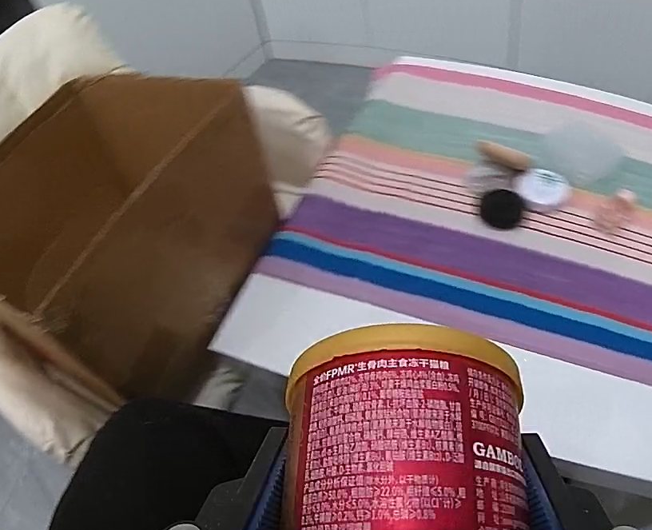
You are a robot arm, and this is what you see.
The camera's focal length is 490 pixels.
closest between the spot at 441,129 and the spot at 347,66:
the spot at 441,129
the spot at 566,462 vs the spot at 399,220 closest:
the spot at 566,462
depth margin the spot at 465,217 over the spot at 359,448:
42.0 centimetres
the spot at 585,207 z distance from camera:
48.2 centimetres
